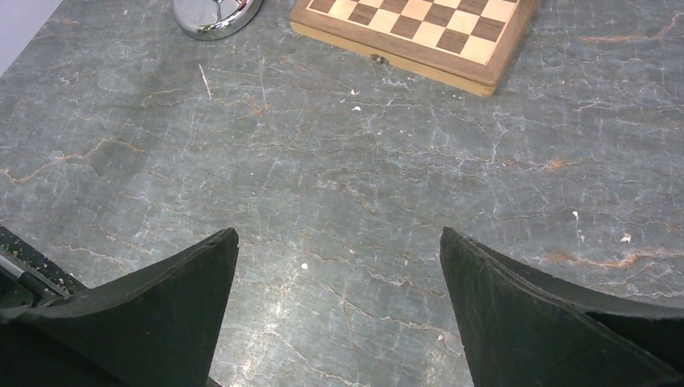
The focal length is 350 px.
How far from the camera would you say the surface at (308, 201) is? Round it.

about 41 cm

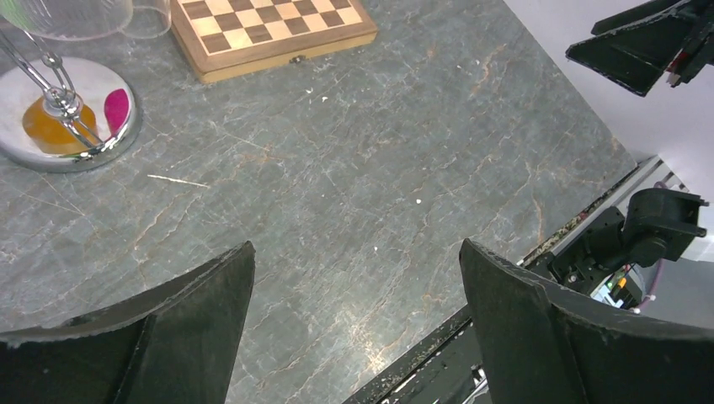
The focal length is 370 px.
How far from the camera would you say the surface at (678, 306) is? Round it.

about 58 cm

